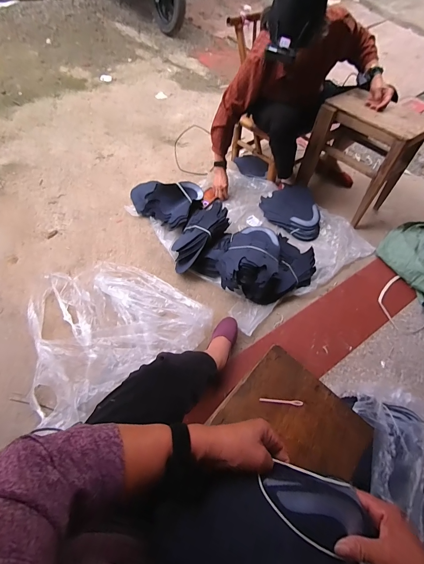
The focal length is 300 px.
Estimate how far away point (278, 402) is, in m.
0.525
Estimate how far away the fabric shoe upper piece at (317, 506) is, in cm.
34.8
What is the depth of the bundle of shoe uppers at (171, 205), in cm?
132.1
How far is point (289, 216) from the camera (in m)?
1.336
